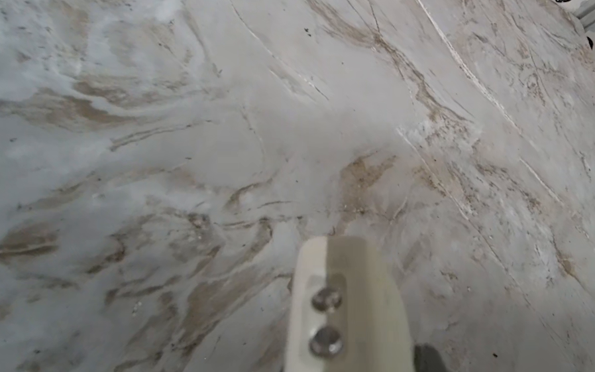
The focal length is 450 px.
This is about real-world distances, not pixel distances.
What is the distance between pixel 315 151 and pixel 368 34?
0.125 m

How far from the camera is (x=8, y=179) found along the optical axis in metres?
0.204

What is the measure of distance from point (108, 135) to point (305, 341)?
7.32 inches

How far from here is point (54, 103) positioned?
22.1cm

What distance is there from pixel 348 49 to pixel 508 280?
20.9cm

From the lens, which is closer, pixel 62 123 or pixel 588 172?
pixel 62 123

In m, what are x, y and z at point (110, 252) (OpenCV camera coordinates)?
(-0.080, 0.025, 0.214)

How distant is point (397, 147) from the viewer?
32.7 cm

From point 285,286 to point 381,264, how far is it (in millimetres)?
168

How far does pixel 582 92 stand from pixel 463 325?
41.5 cm

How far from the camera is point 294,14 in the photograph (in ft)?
1.041

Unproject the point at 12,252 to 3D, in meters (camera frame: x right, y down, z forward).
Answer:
(-0.109, 0.022, 0.197)

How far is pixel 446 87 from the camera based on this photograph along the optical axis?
0.384m

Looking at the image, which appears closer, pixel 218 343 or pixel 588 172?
pixel 218 343

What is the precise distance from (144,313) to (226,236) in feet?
0.162

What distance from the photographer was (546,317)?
13.72 inches

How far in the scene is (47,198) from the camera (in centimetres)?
20.8

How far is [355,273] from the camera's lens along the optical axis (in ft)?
0.263

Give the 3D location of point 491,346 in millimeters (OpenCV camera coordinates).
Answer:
(136, 102, 309)

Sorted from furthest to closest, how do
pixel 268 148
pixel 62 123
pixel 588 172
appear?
pixel 588 172
pixel 268 148
pixel 62 123

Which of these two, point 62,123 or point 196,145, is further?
point 196,145

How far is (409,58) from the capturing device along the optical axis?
14.61 inches

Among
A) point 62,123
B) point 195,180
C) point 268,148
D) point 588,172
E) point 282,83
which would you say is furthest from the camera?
point 588,172
